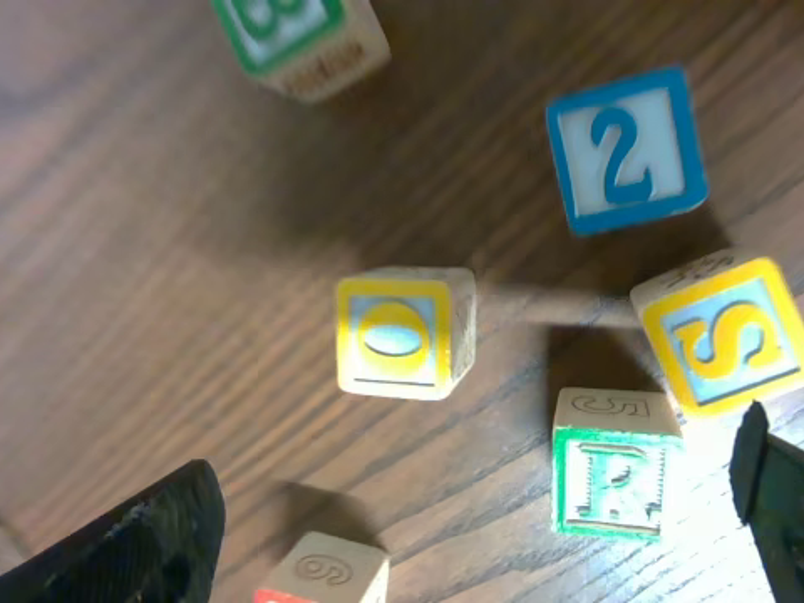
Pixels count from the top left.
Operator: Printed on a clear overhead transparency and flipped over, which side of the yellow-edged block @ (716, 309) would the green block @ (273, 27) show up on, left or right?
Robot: right
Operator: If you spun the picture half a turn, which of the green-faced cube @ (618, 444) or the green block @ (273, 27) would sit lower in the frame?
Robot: the green block
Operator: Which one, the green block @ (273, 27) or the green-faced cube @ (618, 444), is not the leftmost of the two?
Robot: the green-faced cube
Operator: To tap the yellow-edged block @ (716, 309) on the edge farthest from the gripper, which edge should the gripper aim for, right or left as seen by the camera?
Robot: right
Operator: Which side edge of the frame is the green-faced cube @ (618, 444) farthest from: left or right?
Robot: left
